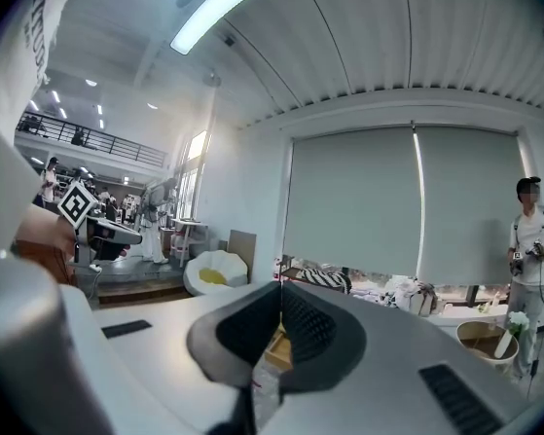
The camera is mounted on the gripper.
Operator: What's the camera depth reading for point (x=224, y=107)? Round it.
Robot: The depth is 7 ft.
Operator: What distance is point (x=157, y=282) from the camera at? Round it.
Robot: Point (x=157, y=282) sits about 6 ft away.
Operator: Camera distance of point (x=272, y=251)? Round it.
Robot: About 7 ft.
Operator: For my depth test, please say which of point (x=191, y=203) and point (x=268, y=112) is the farther object.
Robot: I think point (x=191, y=203).
Operator: Determine whether point (x=351, y=251) is positioned at a distance of less than 7 ft from the camera.
Robot: Yes
Operator: Depth of point (x=247, y=266) from the viewer? Round it.
Robot: 7 ft, roughly.
